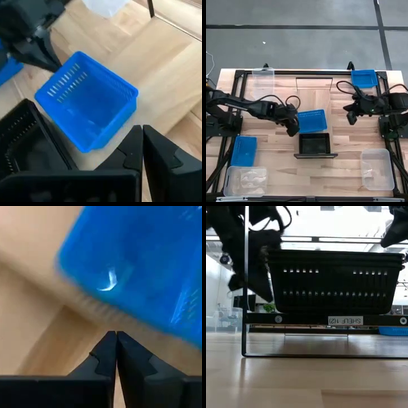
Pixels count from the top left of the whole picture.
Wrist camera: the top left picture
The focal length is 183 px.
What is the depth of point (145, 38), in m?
0.372
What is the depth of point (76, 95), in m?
0.347
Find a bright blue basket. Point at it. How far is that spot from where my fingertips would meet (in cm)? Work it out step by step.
Where the fingertips would meet: at (143, 132), depth ≈ 10.9 cm
Bright blue basket: at (90, 106), depth ≈ 33.3 cm
Forward = object depth - fingertip depth = 33.3 - 10.9 = 22.4 cm
Right of the fingertips ≈ -7.6 cm
Down from the fingertips ≈ -0.9 cm
Distance = sqrt(forward^2 + right^2 + down^2) = sqrt(22.4^2 + (-7.6)^2 + (-0.9)^2) = 23.7 cm
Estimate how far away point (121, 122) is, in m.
0.294
